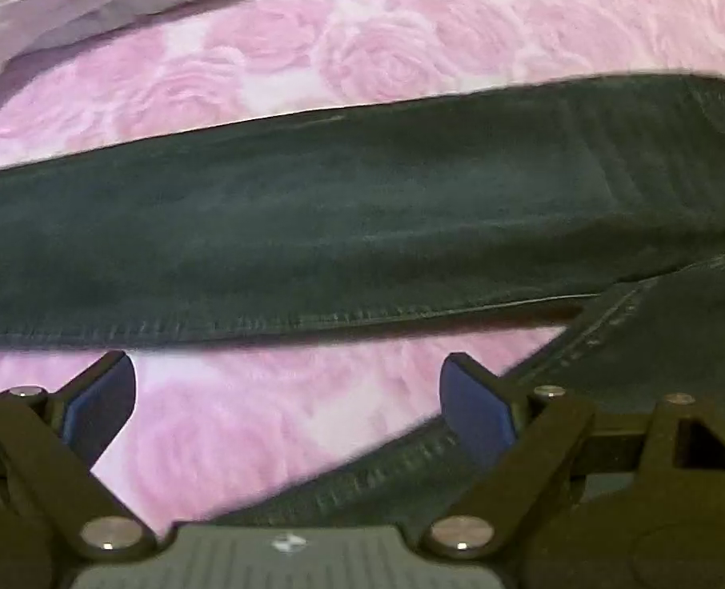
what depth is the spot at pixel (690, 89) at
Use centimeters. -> I'd estimate 54.2 centimeters.
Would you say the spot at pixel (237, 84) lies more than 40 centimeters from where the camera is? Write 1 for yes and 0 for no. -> 1
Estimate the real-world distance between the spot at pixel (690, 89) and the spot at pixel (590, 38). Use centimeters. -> approx 12.3 centimeters
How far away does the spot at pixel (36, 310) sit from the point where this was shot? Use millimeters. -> 402 millimeters or so.
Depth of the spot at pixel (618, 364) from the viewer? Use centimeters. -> About 38.6 centimeters.
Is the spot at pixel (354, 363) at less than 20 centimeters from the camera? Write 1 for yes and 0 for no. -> 0
